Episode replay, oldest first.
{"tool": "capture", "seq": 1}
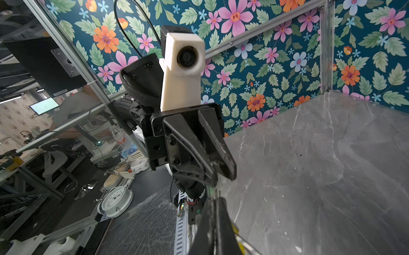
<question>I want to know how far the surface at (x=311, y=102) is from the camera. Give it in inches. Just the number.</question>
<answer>28.1</answer>
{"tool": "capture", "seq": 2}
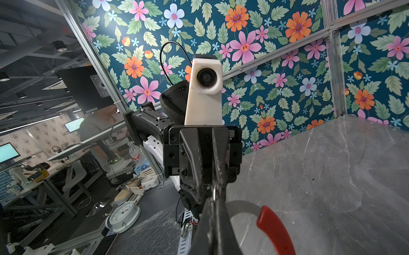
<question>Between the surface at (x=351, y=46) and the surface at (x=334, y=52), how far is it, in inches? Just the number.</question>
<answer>2.6</answer>
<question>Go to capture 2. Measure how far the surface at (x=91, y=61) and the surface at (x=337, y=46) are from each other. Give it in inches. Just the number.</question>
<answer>43.2</answer>
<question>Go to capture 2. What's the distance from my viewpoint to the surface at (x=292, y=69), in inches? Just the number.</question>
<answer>28.0</answer>
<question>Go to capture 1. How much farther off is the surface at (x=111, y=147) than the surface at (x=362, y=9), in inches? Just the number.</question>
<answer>24.8</answer>
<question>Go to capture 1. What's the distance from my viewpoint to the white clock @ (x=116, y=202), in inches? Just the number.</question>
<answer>23.5</answer>
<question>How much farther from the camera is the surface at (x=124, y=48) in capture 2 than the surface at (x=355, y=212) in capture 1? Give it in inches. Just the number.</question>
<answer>12.0</answer>
